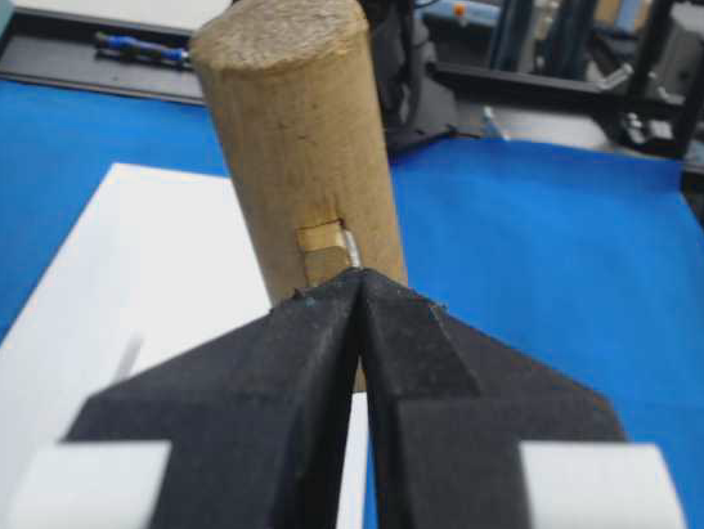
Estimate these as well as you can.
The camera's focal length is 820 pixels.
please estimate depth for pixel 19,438 I'd estimate 0.432 m.
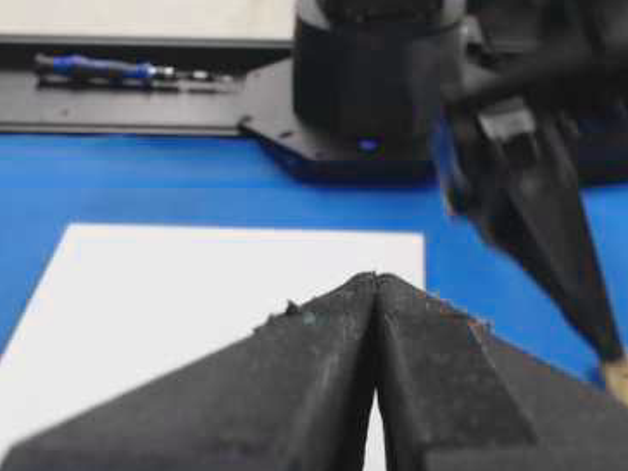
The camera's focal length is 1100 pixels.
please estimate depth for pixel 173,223 I'd estimate 0.700 m.
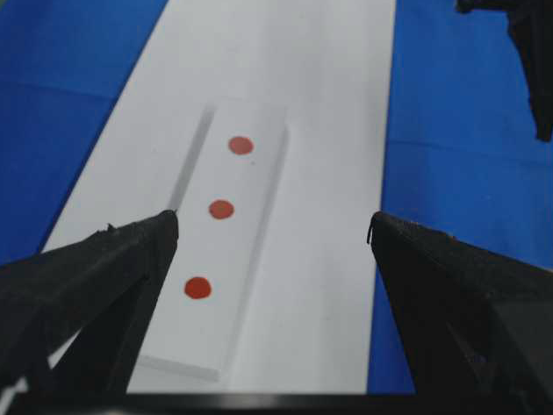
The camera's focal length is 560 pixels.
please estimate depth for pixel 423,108 I'd estimate 0.485 m.
